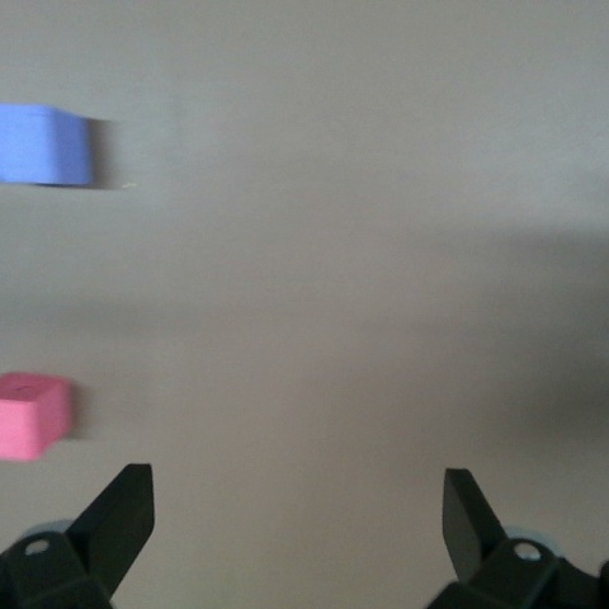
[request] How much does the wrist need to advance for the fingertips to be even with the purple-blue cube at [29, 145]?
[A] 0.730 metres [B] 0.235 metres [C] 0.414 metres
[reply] B
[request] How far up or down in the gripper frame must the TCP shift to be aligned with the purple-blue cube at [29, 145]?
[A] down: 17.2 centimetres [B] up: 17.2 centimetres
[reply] B
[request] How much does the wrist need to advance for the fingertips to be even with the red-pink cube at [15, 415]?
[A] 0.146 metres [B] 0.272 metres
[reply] B
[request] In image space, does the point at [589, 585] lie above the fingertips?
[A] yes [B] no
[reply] B
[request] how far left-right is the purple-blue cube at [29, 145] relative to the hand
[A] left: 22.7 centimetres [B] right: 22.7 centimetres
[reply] A
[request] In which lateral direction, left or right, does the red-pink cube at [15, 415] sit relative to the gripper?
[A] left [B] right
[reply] A
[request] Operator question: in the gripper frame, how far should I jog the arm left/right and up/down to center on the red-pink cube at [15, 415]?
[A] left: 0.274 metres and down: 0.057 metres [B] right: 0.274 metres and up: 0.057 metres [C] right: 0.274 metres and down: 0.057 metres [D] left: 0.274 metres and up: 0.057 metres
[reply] A
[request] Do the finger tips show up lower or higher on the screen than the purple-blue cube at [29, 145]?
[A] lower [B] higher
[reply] A
